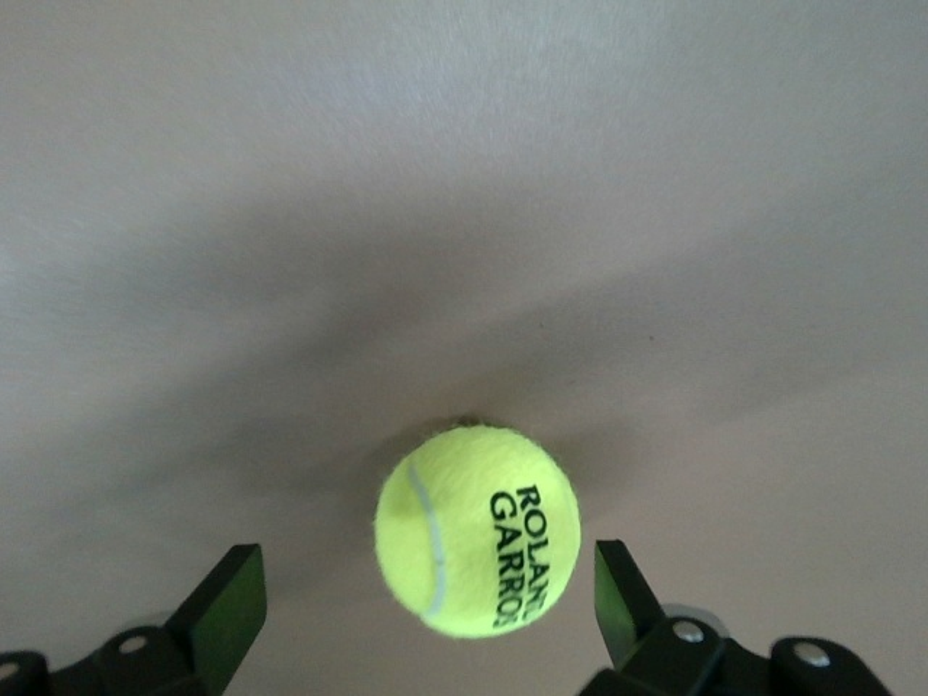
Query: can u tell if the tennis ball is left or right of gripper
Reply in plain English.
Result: Going by the photo, right.
